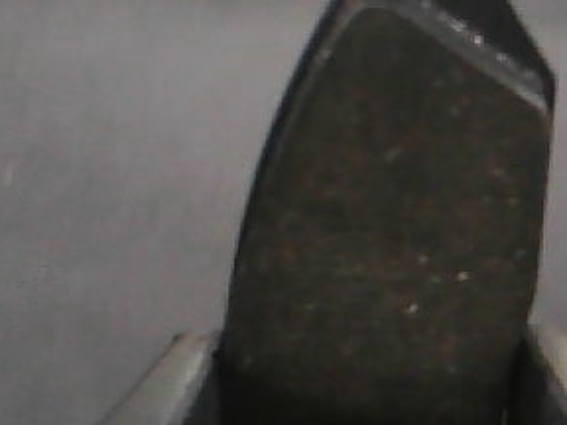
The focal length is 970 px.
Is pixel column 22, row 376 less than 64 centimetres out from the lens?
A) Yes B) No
A
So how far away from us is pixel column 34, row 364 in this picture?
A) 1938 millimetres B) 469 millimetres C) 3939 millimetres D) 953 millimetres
B
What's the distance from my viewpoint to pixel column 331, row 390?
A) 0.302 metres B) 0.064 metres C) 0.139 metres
C
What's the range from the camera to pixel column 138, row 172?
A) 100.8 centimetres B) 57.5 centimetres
B
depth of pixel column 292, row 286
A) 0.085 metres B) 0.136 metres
B
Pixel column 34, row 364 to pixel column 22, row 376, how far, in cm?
0.8 centimetres
